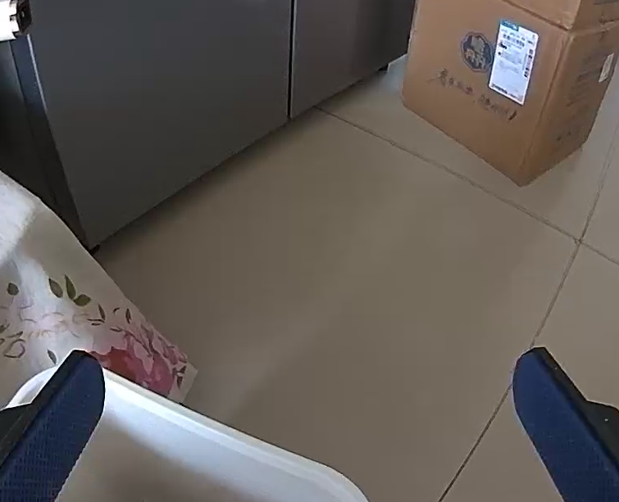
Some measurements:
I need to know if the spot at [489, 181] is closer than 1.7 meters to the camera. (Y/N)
Y
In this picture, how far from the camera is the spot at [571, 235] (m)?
0.775
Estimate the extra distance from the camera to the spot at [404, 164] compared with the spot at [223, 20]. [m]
0.263
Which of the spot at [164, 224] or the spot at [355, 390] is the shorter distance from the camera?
spot at [355, 390]
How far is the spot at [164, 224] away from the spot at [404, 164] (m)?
0.423
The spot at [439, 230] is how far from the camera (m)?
0.764
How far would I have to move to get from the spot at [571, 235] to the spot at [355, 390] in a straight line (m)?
0.473
